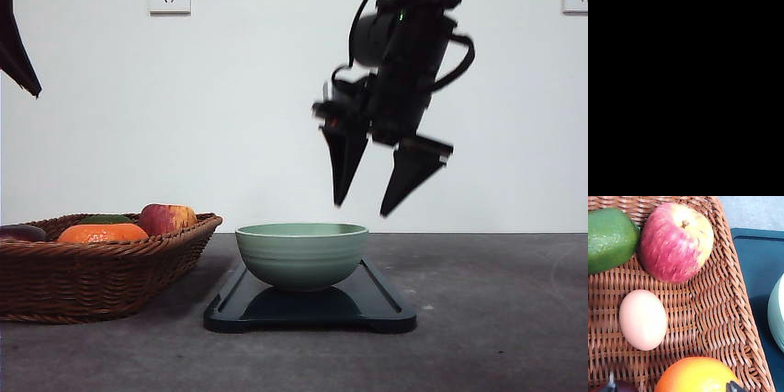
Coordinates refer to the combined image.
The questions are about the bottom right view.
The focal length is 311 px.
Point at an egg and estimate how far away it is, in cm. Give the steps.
Pixel: (643, 319)
Edge pixels: (643, 289), (643, 350)
Apparent size = 350 - 289 = 61 px
Real size ≈ 5.8 cm
Depth = focal length * real size / apparent size = 311 * 5.8 / 61 = 29.6 cm
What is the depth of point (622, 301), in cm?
29.1
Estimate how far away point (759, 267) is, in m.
0.415
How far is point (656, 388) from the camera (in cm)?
26.4
